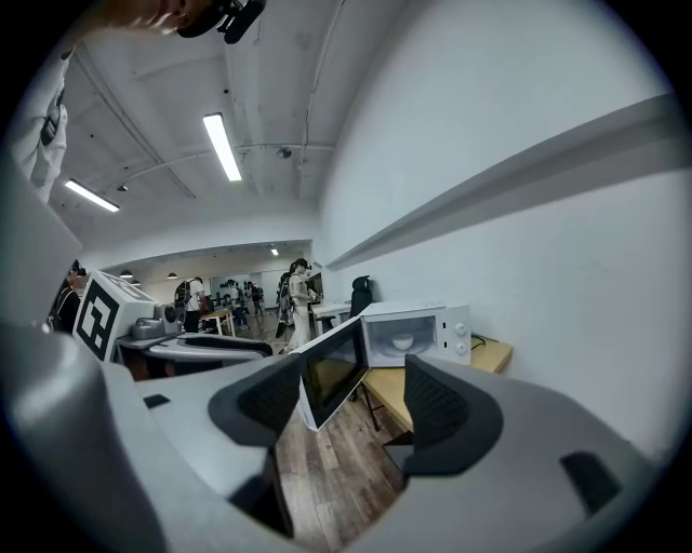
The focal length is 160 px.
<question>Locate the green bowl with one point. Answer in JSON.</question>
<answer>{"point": null}</answer>
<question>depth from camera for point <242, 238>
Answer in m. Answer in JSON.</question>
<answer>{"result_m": 3.25}</answer>
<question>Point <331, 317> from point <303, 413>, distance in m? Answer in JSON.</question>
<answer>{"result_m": 1.78}</answer>
